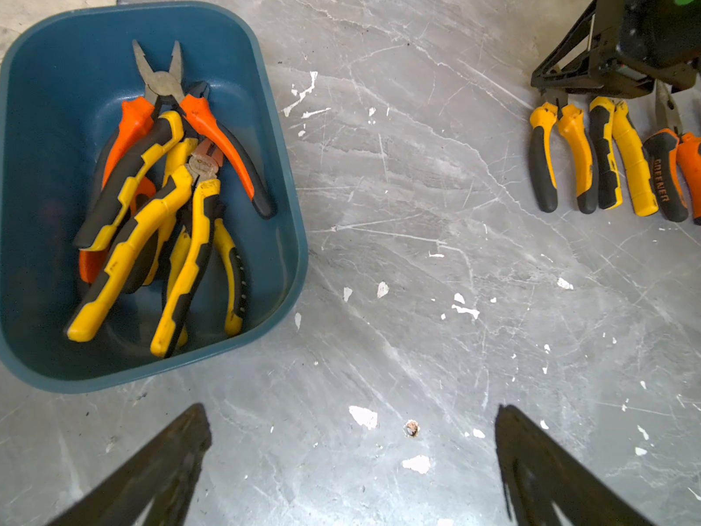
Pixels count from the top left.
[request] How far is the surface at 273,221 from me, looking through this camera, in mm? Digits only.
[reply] 243
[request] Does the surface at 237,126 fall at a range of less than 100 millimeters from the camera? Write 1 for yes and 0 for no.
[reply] 0
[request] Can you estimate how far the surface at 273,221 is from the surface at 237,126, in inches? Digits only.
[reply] 3.8
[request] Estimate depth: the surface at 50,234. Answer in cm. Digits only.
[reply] 18.6
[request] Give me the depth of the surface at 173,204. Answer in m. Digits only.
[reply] 0.200
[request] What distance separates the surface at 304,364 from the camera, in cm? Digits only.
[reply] 22.1
